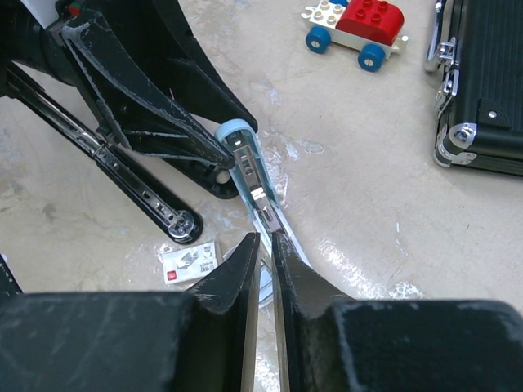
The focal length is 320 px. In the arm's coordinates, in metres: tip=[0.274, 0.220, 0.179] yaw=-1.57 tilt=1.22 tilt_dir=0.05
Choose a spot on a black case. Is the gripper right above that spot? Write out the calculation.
Black case: pixel (478, 108)
Where the gripper would land: (264, 239)
Error right in the picture ≈ 0.160 m
Error up in the picture ≈ 0.125 m
Picture right, in the arm's axes = (cos(yaw), sin(yaw)) = (cos(-1.57), sin(-1.57)) = (0.001, -1.000)
Picture up, in the arm's axes = (-sin(yaw), cos(yaw)) = (1.000, 0.001)
Move = error right × picture right + error up × picture up = 0.160 × (0.001, -1.000) + 0.125 × (1.000, 0.001) = (0.125, -0.160) m
Goal = tip + move = (0.274, 0.220) + (0.125, -0.160) = (0.399, 0.060) m
Distance to move = √(0.125² + (-0.160)²) = 0.203 m
Lined up (within 0.02 m)? 0.203 ≥ 0.02, so no
